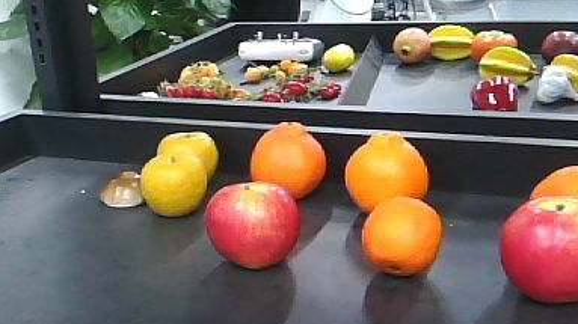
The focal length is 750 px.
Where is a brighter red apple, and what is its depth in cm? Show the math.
Location: (560, 249)
Endpoints: (558, 198), (558, 302)
Apparent span = 302 − 198 = 104 px
Actual span ≈ 9.3 cm
Distance from the camera = focal length × actual span / apparent span = 750 × 9.3 / 104 = 67.1 cm
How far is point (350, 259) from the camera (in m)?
0.782
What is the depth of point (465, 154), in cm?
91.6
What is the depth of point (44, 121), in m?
1.162
